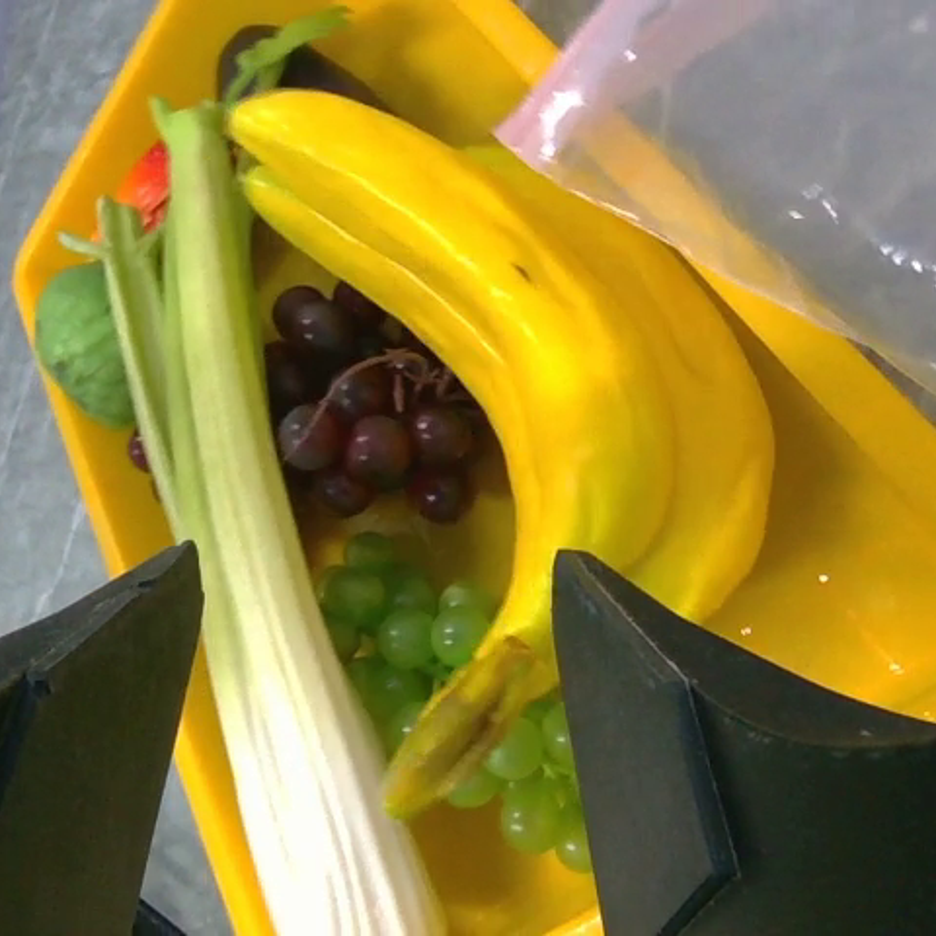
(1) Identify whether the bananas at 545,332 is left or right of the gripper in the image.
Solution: right
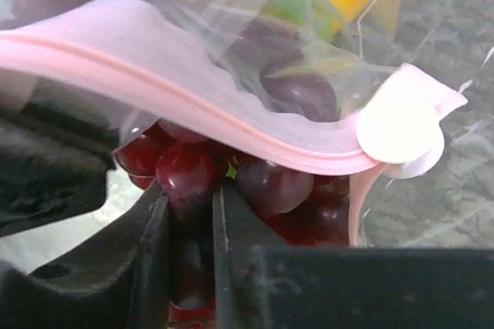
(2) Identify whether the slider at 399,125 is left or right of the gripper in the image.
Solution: right
